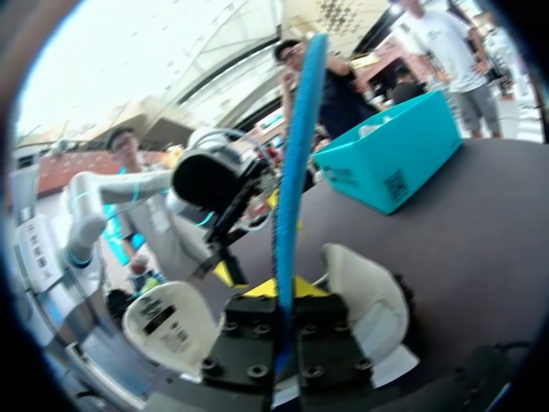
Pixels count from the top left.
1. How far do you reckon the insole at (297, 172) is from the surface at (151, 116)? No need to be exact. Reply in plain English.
Straight-line distance, the insole at (297, 172) to the surface at (151, 116): 6226 millimeters.
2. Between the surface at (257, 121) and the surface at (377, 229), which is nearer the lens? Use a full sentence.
Between the surface at (257, 121) and the surface at (377, 229), the nearer to the camera turns out to be the surface at (377, 229).
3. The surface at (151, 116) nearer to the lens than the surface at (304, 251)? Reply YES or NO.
NO
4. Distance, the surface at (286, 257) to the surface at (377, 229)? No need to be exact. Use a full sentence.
The straight-line distance between the surface at (286, 257) and the surface at (377, 229) is 255 millimeters.
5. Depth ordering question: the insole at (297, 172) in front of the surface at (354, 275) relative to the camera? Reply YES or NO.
YES
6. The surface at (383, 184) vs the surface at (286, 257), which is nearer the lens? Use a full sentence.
Weighing the surface at (383, 184) against the surface at (286, 257) for camera distance, the nearer is the surface at (286, 257).
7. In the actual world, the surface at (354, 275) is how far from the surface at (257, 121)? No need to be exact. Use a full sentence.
As the crow flies, the surface at (354, 275) to the surface at (257, 121) is 7368 millimeters.
